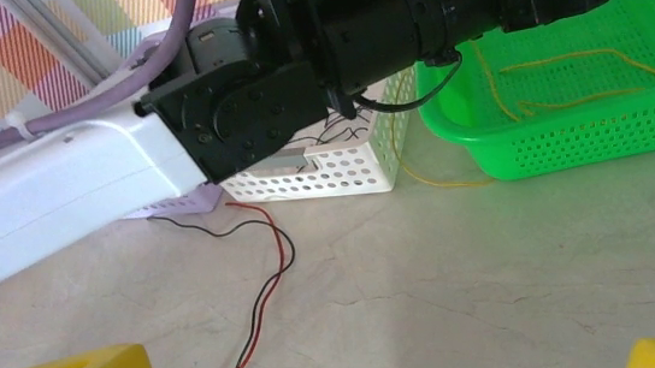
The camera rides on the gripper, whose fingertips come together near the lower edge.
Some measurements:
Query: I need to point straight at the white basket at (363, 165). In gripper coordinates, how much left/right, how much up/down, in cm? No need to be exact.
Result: 2 cm left / 10 cm down.
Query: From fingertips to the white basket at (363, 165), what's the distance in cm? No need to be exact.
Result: 35 cm.
